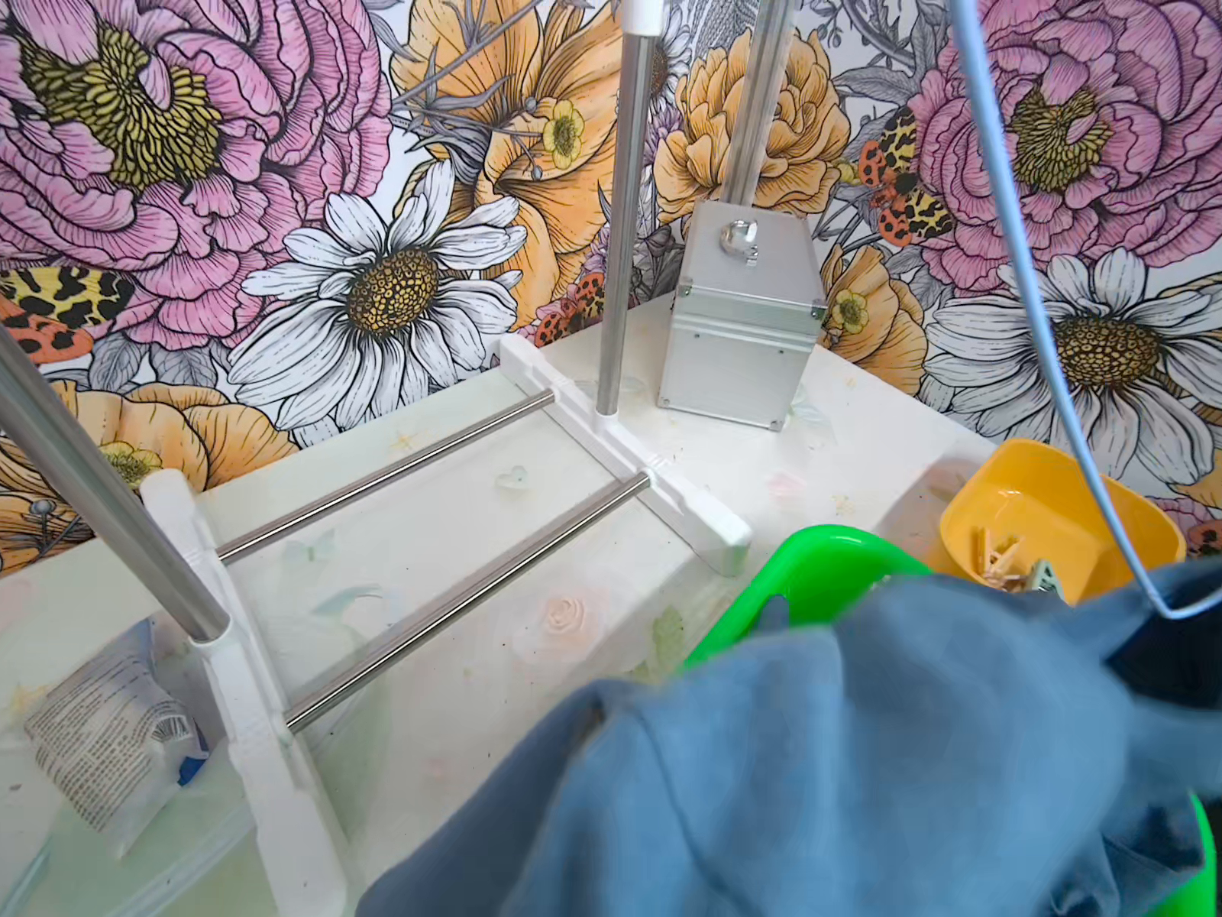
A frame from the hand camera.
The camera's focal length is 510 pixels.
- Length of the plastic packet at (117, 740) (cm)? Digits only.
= 10.8
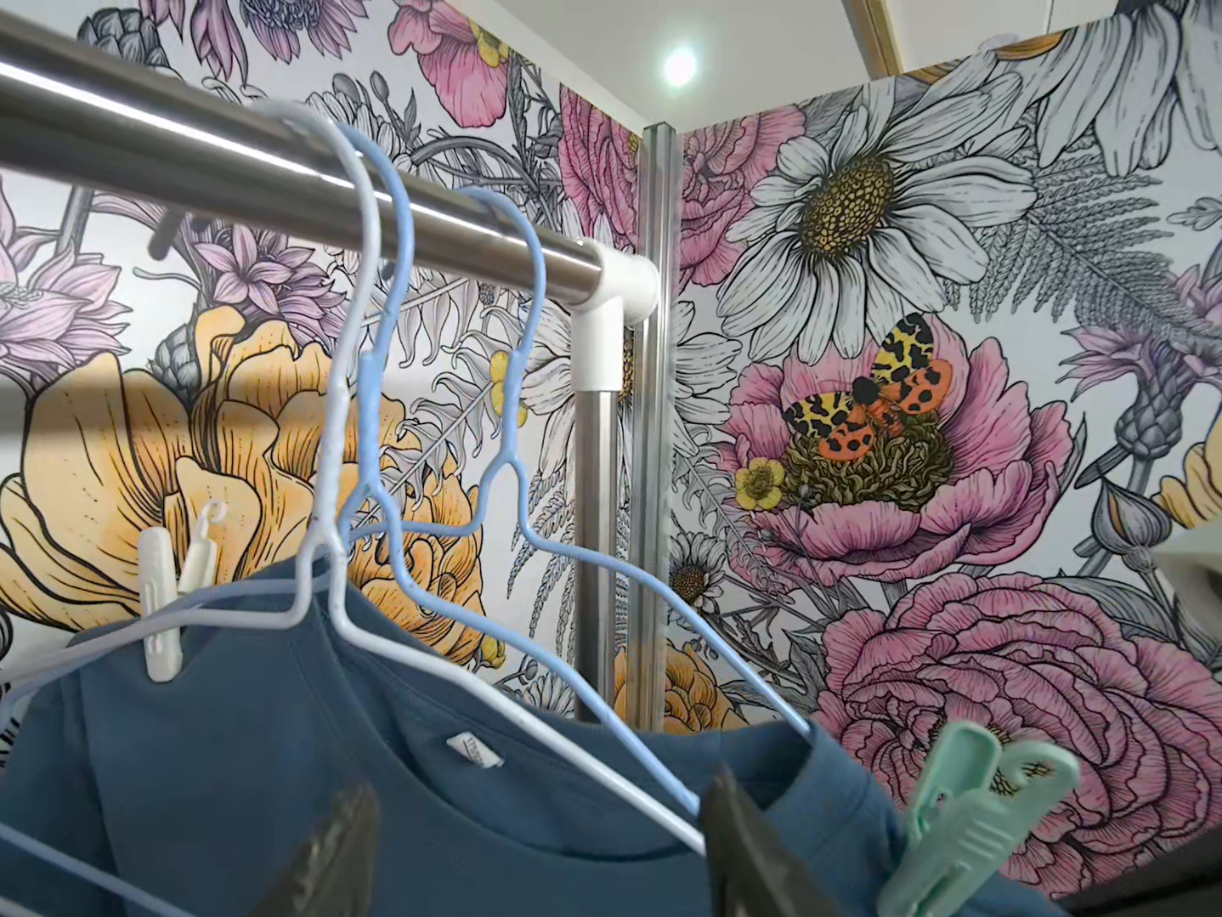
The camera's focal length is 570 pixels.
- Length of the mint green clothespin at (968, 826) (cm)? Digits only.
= 5.4
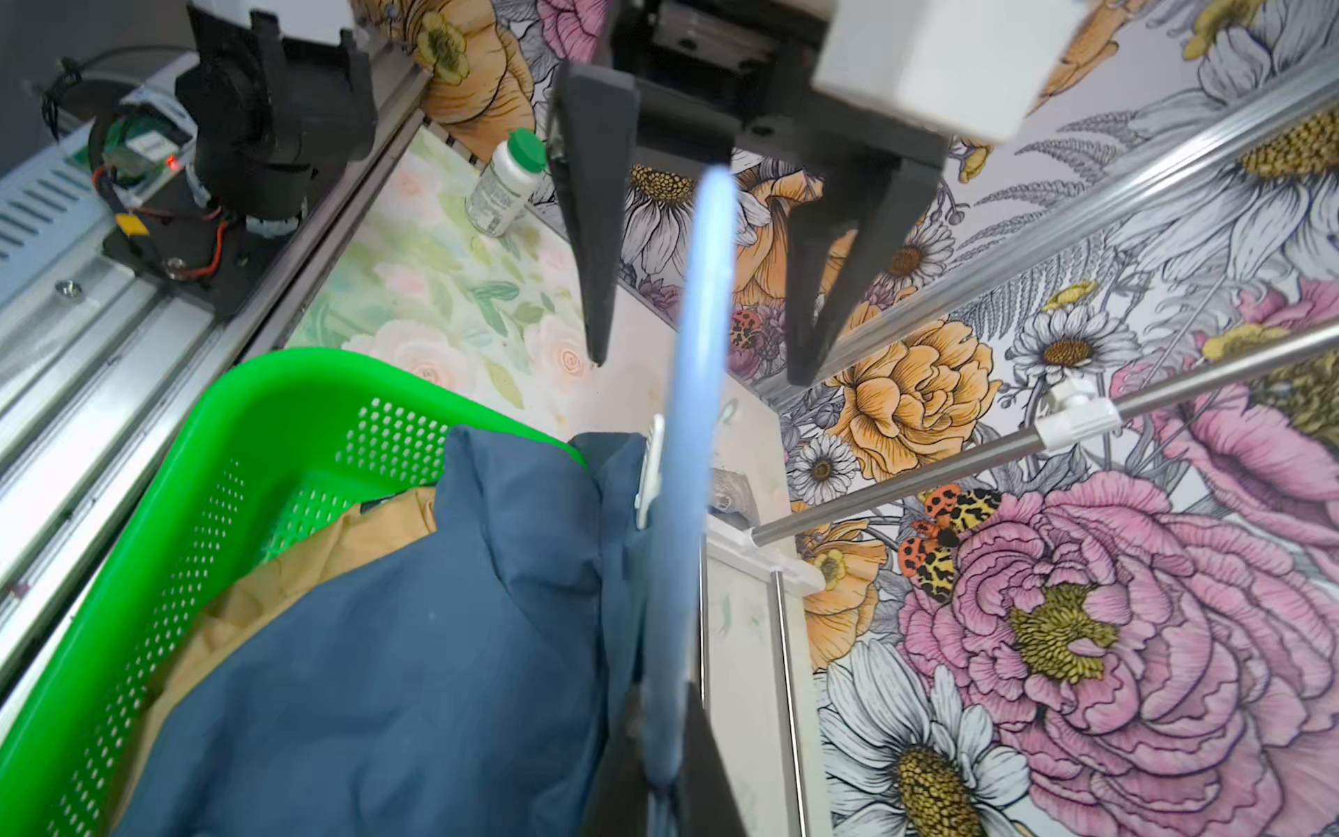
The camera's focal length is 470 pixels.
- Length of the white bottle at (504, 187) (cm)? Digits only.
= 11.1
